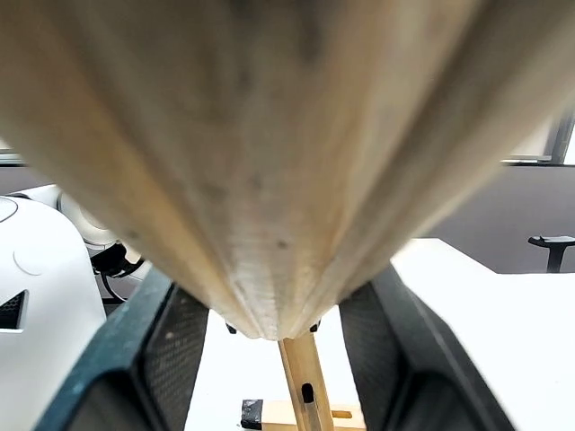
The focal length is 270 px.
The z-distance from the camera to pixel [501, 351] is 18.6 inches.
Measured from the camera, the closer of pixel [110, 92] and pixel [234, 391] is pixel [110, 92].
The camera sees pixel [378, 240] at a depth of 1.9 inches.
From the lens, pixel [183, 39] is about 1.3 inches away.
The direct distance between pixel [183, 39] and pixel [481, 95] works out to 1.5 inches.
